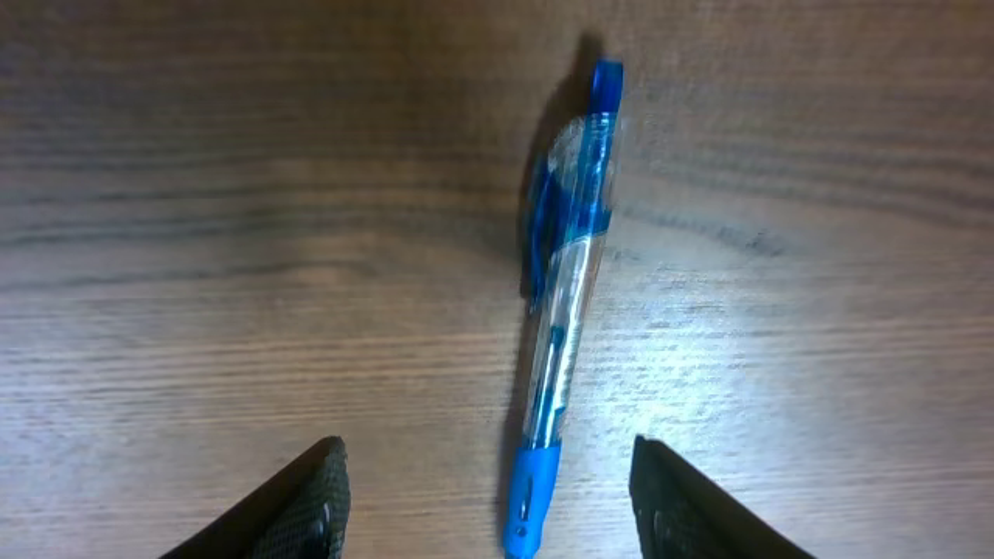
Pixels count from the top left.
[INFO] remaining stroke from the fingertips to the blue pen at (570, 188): 3.1 cm
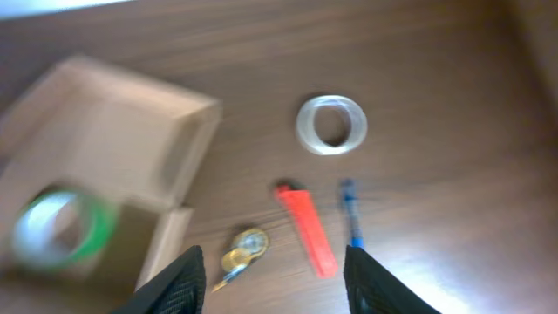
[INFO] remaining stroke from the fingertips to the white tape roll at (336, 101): 38.1 cm
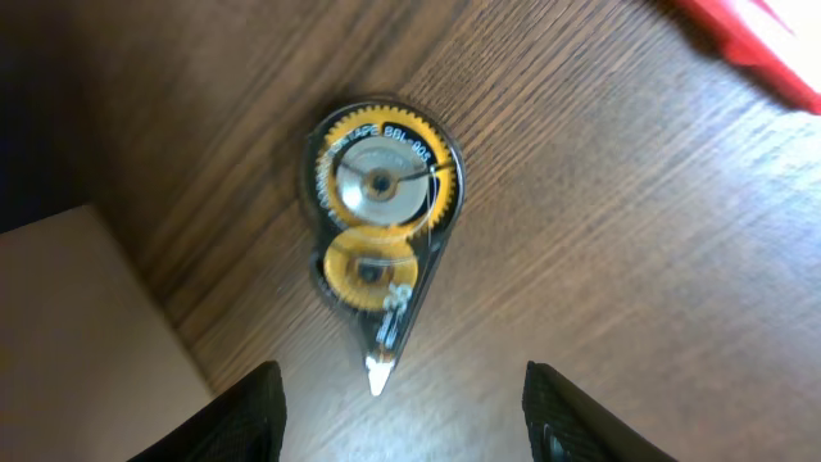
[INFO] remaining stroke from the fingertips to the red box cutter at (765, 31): 3.6 cm
